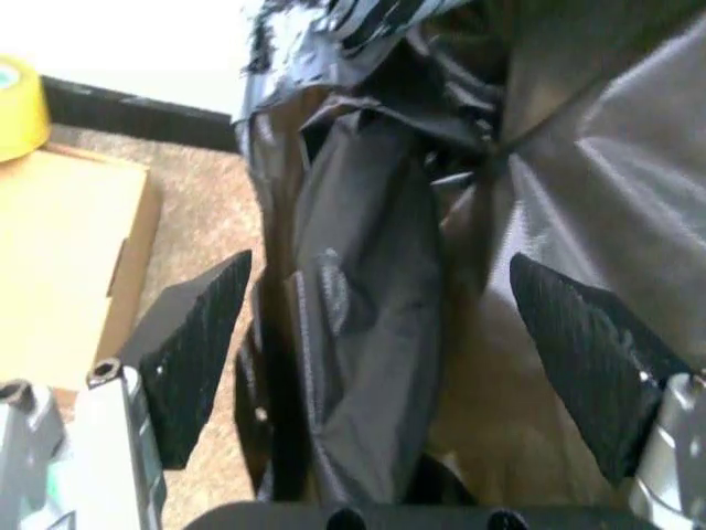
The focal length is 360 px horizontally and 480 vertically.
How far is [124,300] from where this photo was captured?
1.189 ft

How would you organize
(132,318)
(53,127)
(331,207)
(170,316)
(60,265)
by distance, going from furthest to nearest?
(53,127), (132,318), (60,265), (331,207), (170,316)

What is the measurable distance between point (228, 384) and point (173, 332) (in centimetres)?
32.1

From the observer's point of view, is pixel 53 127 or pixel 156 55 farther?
pixel 53 127

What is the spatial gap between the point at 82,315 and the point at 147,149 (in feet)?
0.66

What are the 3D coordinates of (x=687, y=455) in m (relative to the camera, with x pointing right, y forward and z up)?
(0.062, 0.066, -0.026)

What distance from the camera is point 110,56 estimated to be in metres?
0.39

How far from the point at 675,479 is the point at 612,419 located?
0.02 metres

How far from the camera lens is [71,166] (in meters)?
0.37

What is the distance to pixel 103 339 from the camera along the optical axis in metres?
0.33

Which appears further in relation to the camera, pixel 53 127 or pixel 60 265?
pixel 53 127

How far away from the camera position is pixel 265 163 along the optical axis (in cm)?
17.6

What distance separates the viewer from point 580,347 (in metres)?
0.09

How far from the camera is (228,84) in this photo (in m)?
0.41

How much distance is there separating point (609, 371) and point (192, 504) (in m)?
0.37

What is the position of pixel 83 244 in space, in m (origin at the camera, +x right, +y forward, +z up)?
(-0.260, 0.348, 0.018)

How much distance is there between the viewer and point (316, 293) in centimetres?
13.9

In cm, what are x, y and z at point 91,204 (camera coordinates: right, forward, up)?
(-26.3, 36.2, 4.9)

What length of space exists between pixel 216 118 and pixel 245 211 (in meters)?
0.09

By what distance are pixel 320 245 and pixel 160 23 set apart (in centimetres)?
33.8

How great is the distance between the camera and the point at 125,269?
0.36 metres

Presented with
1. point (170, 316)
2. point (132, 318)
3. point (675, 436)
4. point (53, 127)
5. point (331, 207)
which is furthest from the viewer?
point (53, 127)

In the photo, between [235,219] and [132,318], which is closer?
[132,318]
